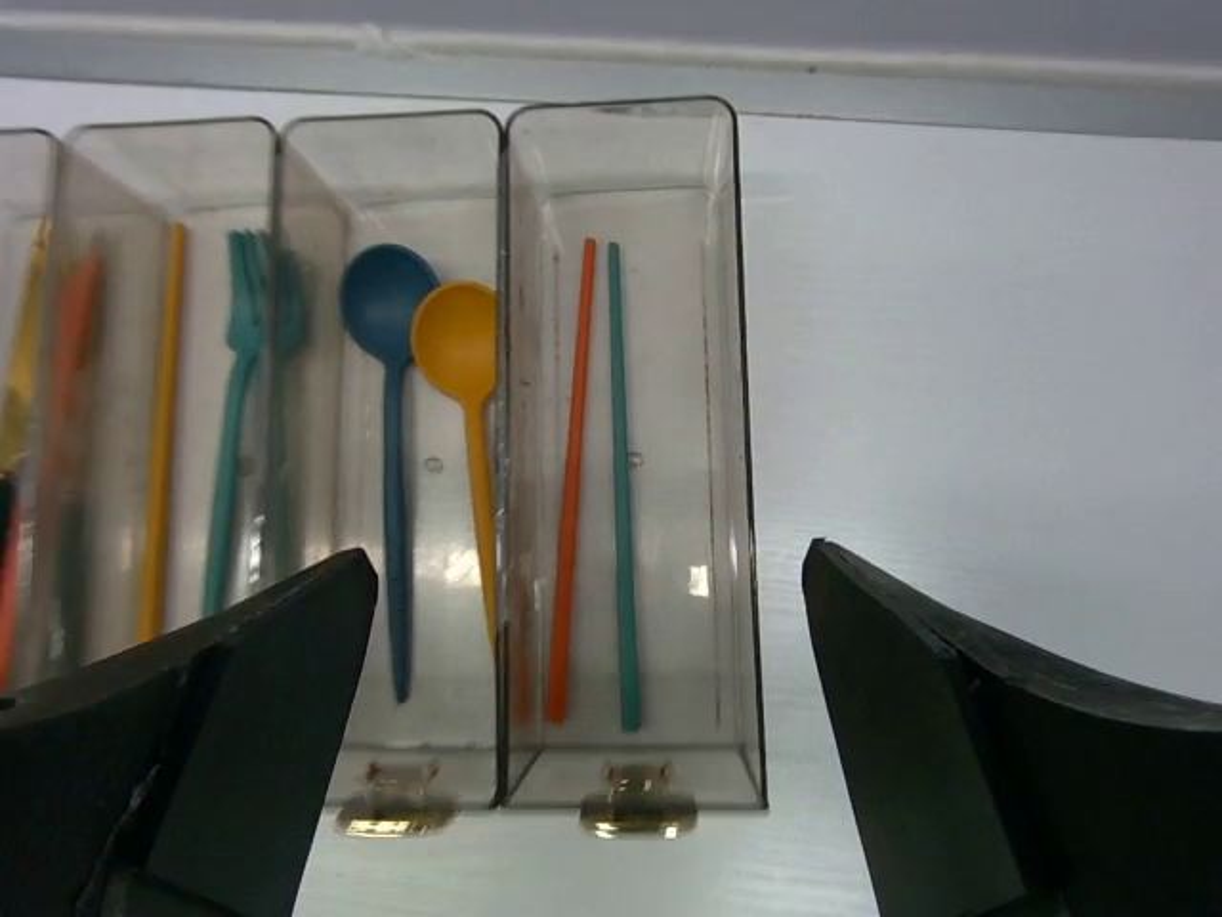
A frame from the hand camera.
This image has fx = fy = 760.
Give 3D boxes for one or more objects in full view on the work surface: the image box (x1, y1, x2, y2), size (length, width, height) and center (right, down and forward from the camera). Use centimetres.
- clear plastic bin: [504, 99, 766, 833], [23.7, 8.4, 5.8], [0.7, 0.0, 27.0] cm

